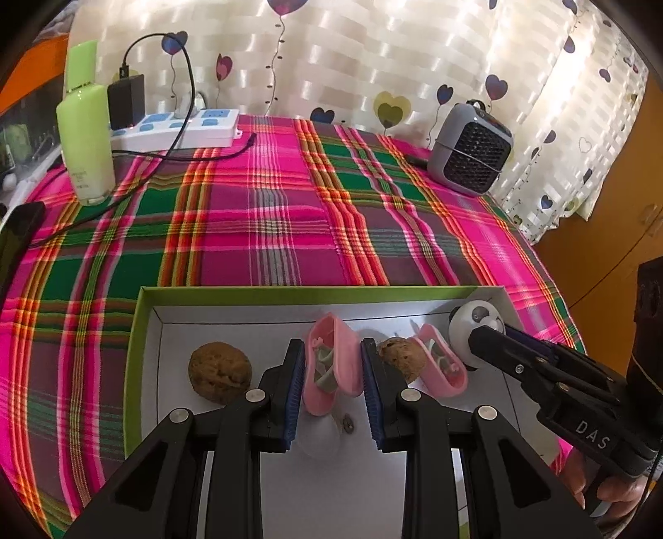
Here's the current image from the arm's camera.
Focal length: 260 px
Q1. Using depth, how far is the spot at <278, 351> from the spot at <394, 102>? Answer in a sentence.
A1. It's about 18.4 inches.

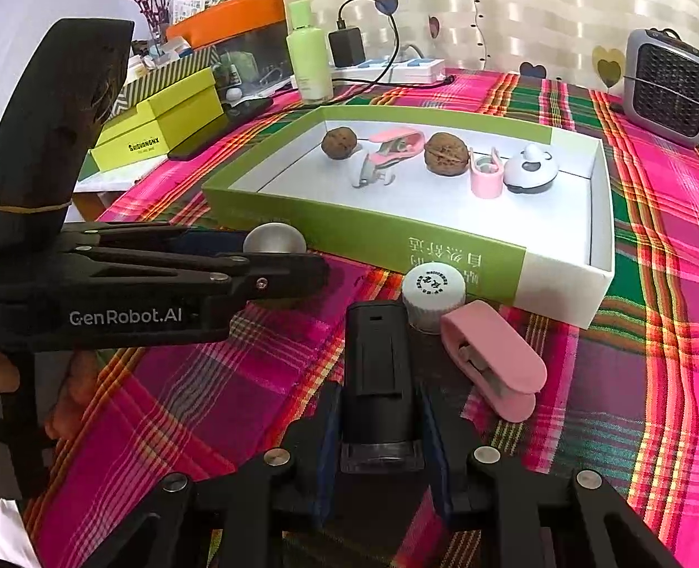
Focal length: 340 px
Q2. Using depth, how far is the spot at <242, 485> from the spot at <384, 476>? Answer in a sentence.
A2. It's about 2.4 inches.

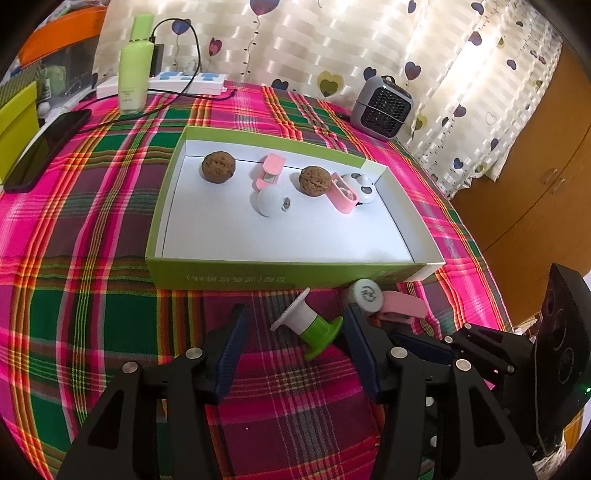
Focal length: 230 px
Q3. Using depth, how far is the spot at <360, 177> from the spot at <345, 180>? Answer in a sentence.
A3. It's about 0.7 inches.

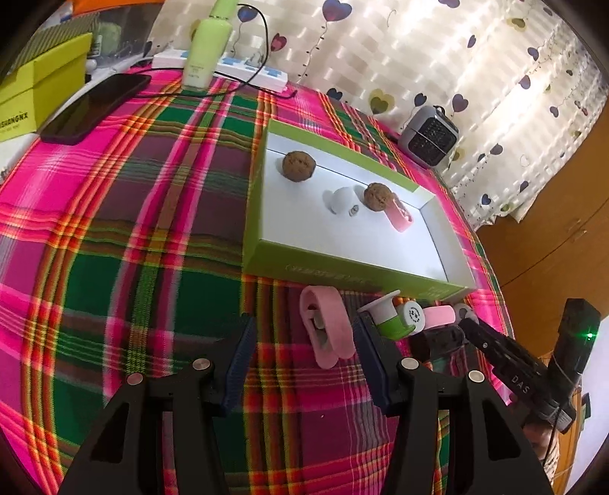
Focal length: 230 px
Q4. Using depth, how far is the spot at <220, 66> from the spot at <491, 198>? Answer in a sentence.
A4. It's about 40.6 inches.

